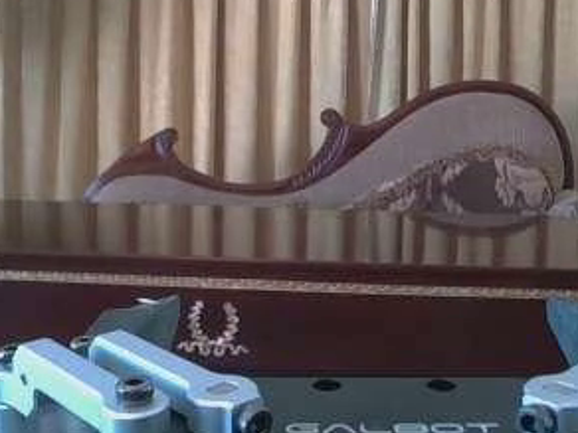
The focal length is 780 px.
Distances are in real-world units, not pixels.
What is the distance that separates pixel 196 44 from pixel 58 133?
2.283 feet

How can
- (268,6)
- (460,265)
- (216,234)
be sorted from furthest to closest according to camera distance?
(268,6), (216,234), (460,265)

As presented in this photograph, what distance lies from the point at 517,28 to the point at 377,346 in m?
2.327

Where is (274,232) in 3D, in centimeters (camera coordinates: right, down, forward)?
(-2.2, 2.3, 124.3)

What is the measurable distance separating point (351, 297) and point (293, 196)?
1555 mm

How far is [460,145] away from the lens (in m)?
2.481

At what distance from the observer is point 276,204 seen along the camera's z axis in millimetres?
2584

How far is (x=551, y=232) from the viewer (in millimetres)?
1281

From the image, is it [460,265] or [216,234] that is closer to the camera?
[460,265]

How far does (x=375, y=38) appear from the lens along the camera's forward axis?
3062 millimetres

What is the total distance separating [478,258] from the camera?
3.578 feet

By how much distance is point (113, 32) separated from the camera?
3171mm

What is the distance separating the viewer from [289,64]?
3.097 m

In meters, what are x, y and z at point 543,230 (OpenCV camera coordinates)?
(0.431, 0.023, 1.298)

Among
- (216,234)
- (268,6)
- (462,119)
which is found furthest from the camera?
(268,6)

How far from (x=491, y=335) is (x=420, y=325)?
0.096m

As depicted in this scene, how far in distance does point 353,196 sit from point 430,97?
0.441m

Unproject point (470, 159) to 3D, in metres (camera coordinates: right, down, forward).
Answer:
(0.552, -0.176, 2.325)

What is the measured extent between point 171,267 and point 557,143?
5.972ft

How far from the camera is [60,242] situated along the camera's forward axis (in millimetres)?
1158

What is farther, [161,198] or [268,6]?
[268,6]

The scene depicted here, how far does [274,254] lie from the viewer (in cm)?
109.8
